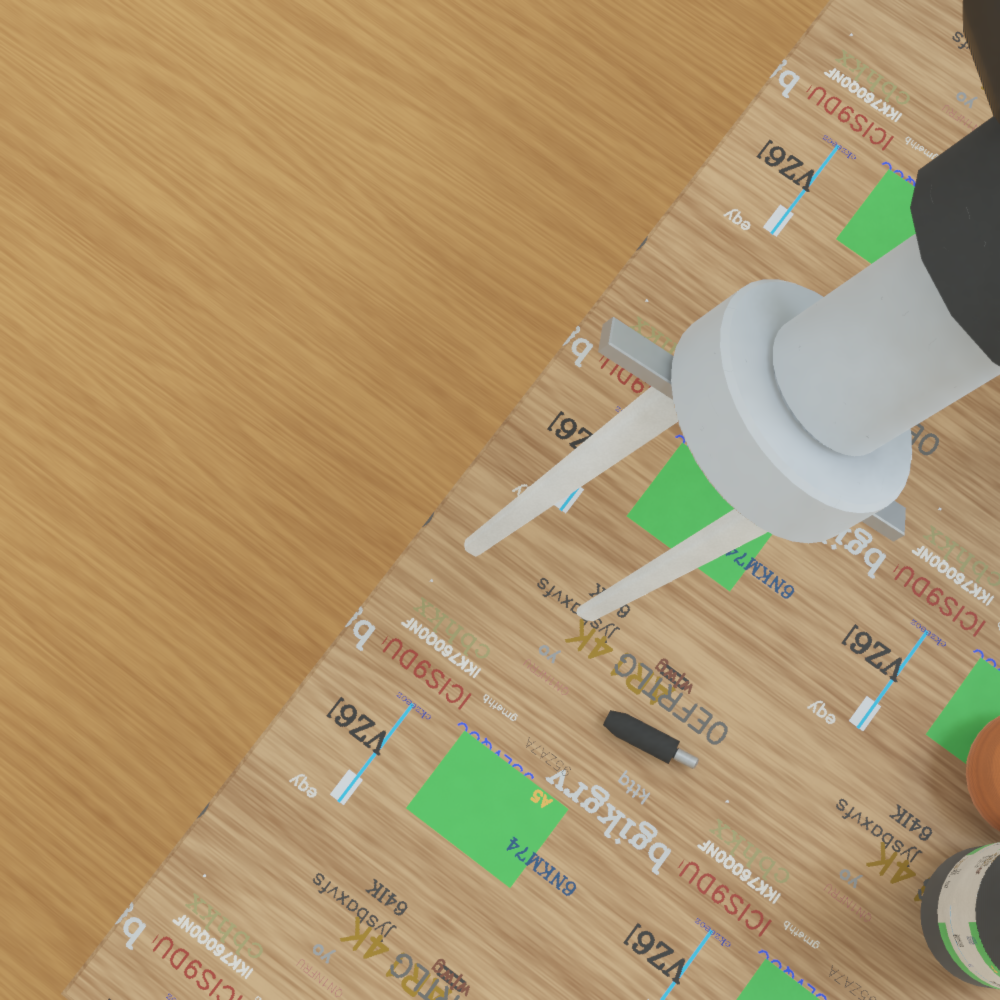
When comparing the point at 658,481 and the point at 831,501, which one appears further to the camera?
the point at 658,481

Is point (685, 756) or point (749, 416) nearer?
point (749, 416)

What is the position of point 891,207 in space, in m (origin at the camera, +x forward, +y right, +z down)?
(0.955, 0.181, -0.135)

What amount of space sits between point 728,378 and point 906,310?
5.8cm

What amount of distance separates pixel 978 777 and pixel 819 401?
312 millimetres

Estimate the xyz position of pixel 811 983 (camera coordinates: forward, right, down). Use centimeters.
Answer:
(88.6, 13.3, 20.7)

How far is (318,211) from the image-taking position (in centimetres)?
167.1

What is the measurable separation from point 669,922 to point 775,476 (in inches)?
13.41

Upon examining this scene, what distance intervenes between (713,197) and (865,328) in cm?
37.8

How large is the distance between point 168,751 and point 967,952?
89.0cm

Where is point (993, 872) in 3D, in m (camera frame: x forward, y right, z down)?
(0.766, 0.183, 0.138)

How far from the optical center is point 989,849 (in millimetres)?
819

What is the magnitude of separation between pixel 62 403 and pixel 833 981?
3.099 ft

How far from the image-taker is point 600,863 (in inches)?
35.33

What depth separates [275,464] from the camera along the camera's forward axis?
1629 mm

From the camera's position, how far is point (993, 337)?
552mm

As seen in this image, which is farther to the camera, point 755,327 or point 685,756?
point 685,756

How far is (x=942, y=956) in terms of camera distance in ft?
2.847

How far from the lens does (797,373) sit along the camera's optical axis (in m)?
0.610

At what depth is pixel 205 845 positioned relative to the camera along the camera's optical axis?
0.902 m

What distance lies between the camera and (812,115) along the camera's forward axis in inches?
37.99
